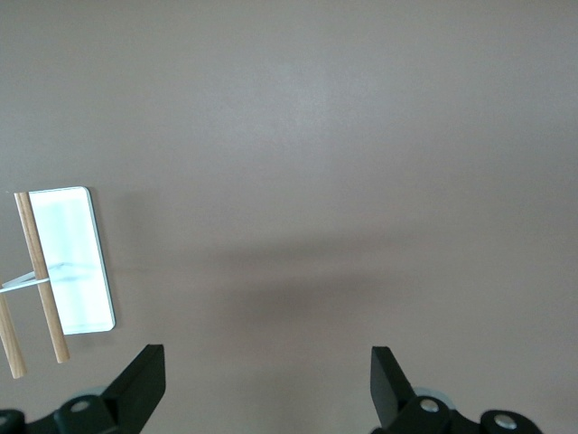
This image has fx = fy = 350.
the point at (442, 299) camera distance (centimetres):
56
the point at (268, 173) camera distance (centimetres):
54
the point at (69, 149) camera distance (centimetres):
54
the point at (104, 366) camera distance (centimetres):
60
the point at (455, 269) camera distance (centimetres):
55
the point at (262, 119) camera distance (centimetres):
52
